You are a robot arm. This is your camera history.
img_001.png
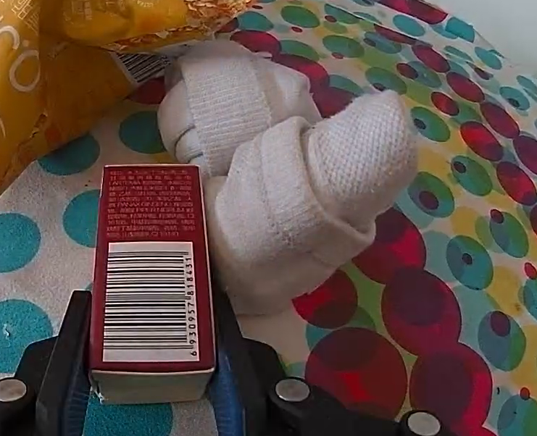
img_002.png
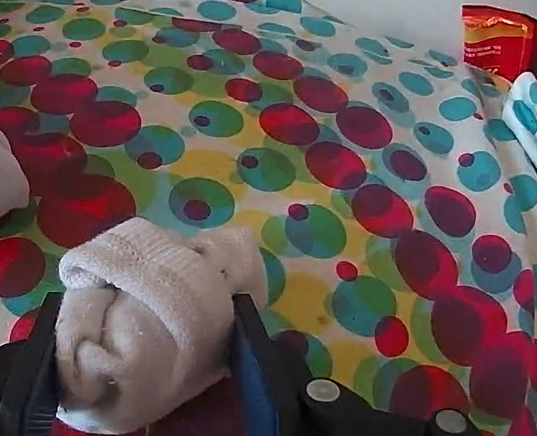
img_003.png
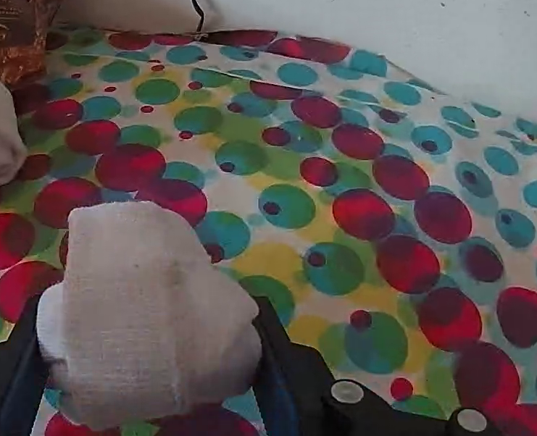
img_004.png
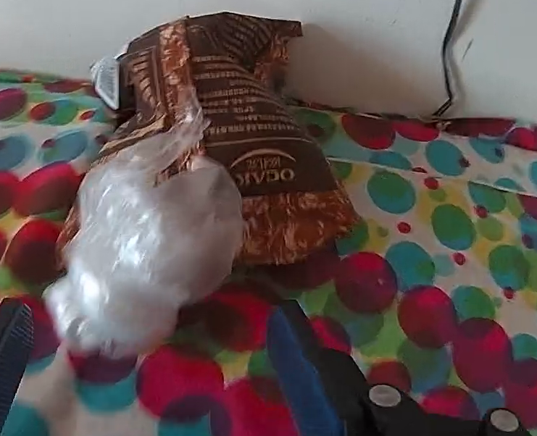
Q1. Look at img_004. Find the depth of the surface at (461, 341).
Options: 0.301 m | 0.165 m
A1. 0.165 m

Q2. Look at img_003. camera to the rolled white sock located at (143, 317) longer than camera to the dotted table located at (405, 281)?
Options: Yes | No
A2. No

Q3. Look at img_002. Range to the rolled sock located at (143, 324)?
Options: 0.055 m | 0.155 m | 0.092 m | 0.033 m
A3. 0.092 m

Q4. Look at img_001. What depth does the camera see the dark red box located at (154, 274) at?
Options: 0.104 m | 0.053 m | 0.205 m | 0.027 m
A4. 0.104 m

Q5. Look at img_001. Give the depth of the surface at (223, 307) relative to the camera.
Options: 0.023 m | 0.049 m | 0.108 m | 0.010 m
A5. 0.108 m

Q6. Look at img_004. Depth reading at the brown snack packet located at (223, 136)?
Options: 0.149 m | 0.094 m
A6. 0.149 m

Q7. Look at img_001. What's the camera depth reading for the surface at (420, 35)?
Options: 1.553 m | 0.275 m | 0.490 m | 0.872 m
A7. 0.275 m

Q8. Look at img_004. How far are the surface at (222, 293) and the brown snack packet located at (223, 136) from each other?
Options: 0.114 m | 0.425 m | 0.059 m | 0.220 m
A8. 0.059 m

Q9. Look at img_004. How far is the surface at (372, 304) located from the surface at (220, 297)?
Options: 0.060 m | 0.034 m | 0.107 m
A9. 0.060 m

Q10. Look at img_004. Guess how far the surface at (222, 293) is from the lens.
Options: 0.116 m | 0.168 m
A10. 0.168 m

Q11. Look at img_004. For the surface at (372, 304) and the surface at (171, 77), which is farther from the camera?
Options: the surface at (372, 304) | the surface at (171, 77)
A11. the surface at (372, 304)

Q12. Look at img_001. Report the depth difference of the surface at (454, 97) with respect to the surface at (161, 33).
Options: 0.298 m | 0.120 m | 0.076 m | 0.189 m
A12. 0.120 m

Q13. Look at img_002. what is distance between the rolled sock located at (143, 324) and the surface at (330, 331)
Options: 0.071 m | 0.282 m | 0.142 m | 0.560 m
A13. 0.071 m

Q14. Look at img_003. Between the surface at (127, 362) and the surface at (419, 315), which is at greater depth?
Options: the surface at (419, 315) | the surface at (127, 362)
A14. the surface at (419, 315)

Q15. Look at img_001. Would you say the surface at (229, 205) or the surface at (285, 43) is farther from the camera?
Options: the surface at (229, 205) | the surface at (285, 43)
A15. the surface at (285, 43)

